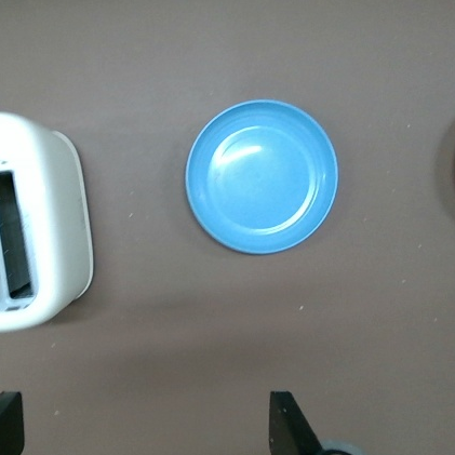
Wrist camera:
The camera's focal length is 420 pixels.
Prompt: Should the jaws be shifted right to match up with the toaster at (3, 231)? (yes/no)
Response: no

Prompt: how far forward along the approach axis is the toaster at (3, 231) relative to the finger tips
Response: 10.8 in

